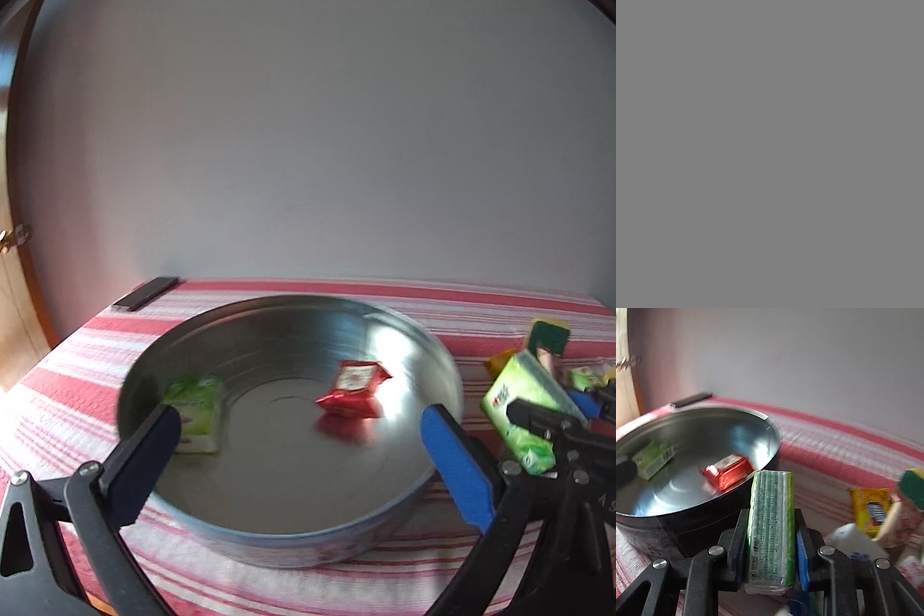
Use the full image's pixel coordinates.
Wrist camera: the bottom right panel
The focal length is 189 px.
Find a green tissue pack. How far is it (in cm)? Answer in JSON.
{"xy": [771, 530], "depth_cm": 9.3}
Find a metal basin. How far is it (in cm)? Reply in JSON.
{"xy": [694, 527], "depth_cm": 14.8}
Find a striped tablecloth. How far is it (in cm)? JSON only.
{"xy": [859, 451], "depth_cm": 33.4}
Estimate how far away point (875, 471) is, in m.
0.283
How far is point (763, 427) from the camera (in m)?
0.290
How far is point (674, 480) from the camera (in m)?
0.257
